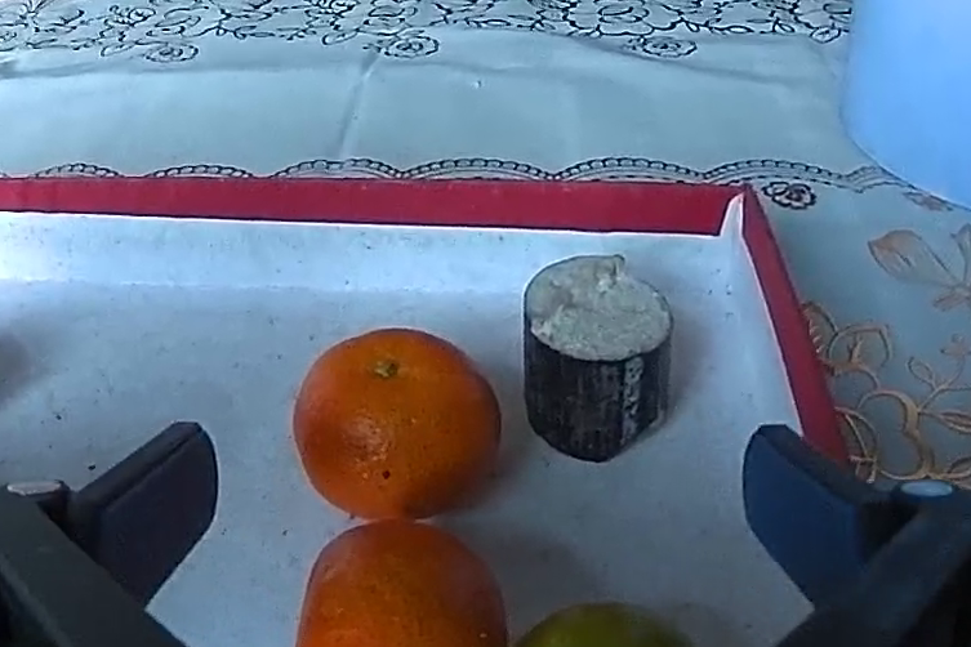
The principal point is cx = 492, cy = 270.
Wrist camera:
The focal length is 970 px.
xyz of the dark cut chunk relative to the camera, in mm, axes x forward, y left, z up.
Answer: 203, -25, -34
